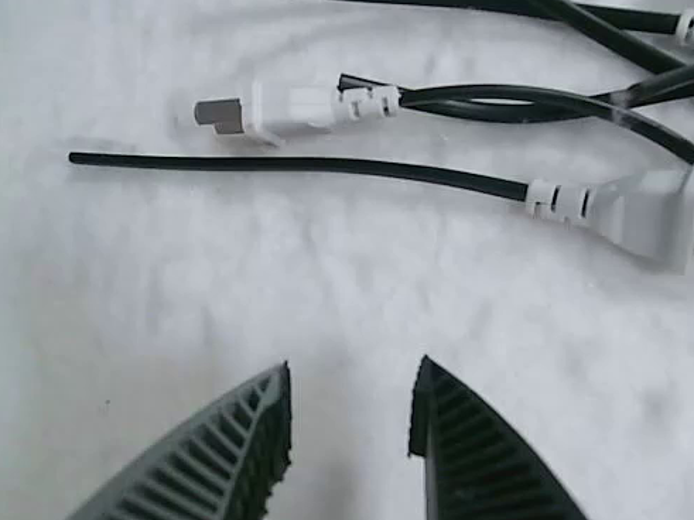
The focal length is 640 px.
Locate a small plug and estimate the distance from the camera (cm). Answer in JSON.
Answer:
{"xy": [284, 110], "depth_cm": 16.9}

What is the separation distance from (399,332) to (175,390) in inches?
2.33

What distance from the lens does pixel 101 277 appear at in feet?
0.58

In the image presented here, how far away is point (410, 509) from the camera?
14.4 centimetres

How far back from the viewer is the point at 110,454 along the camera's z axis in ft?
0.53

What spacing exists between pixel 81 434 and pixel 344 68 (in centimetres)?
12.2

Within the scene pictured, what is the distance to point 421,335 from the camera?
6.12 inches

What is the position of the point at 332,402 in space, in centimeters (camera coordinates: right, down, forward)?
(-0.3, 3.4, 15.4)

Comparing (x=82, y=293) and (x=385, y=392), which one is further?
(x=82, y=293)

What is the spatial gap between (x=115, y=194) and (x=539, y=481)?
0.14 meters

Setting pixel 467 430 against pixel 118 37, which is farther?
pixel 118 37

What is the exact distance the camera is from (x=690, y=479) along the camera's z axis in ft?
0.45

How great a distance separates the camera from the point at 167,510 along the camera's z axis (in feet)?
0.29

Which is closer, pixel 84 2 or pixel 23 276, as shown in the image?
pixel 23 276

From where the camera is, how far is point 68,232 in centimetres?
18.3

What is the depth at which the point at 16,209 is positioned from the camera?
0.617 ft

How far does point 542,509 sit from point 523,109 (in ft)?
0.34

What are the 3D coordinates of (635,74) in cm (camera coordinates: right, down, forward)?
(7.3, -4.7, 16.6)
